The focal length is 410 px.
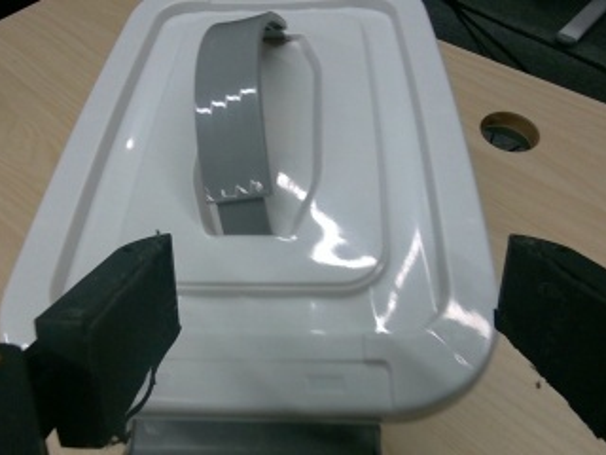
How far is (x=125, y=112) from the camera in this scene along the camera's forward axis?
8.24 inches

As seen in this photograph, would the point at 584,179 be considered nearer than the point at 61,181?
No

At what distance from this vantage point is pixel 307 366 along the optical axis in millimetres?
131

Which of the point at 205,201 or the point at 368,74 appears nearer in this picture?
the point at 205,201

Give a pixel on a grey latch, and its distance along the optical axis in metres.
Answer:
(252, 436), 0.140 metres

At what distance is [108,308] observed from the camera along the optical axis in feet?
0.22

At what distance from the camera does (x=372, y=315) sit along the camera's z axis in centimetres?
14.4

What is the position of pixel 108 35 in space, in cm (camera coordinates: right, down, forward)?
(-21.8, -21.6, 45.9)

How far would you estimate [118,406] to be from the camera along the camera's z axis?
0.07 meters

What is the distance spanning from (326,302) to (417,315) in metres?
0.03

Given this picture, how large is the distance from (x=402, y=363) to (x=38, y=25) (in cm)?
55.9

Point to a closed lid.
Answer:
(281, 236)

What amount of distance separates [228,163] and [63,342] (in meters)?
0.11

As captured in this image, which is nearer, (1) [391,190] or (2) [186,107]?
(1) [391,190]

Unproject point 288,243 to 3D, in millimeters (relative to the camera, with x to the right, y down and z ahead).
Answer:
(-6, 6, 161)

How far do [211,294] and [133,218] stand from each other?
5.3 centimetres

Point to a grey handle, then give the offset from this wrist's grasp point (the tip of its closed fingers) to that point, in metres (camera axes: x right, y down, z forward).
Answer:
(237, 133), offset (-0.034, -0.043, 0.046)

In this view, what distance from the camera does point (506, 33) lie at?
146.2cm

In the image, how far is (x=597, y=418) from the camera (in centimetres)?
6.9

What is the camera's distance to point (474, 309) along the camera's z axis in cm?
13.7
